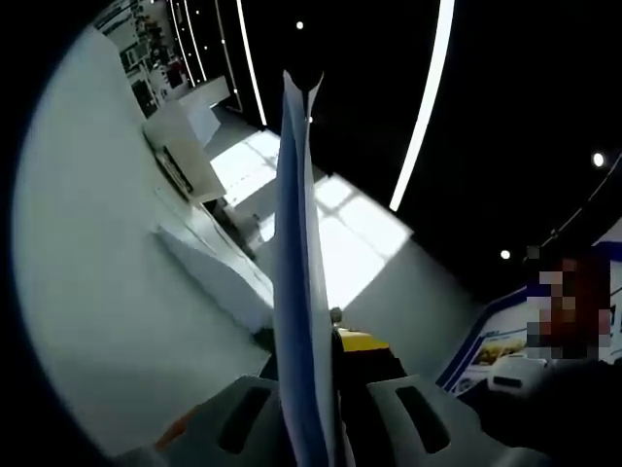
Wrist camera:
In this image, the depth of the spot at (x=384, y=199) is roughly three hundred twenty-six centimetres.
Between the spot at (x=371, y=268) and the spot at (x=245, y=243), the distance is one hundred sixty-five centimetres.
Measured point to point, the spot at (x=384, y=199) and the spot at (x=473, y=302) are two hundred eighteen centimetres apart.
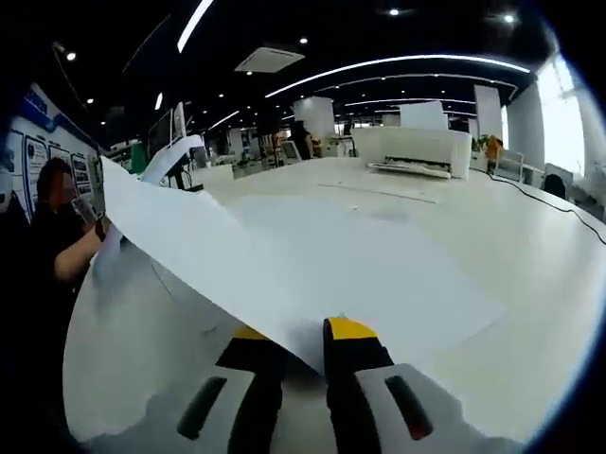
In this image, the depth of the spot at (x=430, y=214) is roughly twenty-six centimetres.
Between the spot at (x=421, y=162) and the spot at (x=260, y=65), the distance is three hundred fifty-three centimetres.
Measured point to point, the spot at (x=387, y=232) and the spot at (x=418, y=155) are fifty centimetres apart.
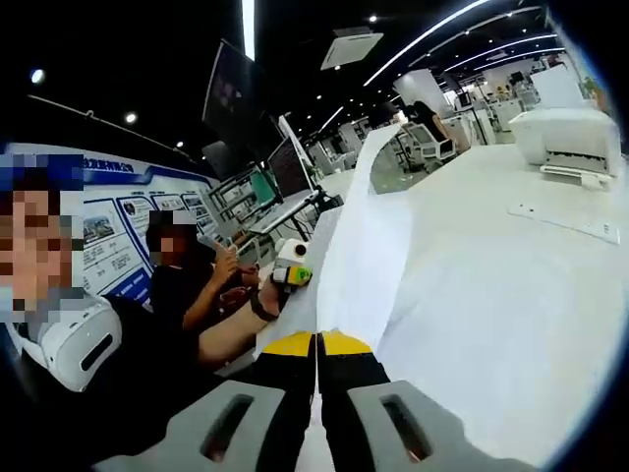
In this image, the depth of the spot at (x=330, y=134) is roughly four hundred sixty-three centimetres.
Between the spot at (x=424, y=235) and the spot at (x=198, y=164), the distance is five hundred forty-three centimetres.
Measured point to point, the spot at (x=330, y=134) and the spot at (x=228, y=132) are four hundred thirty-four centimetres apart.
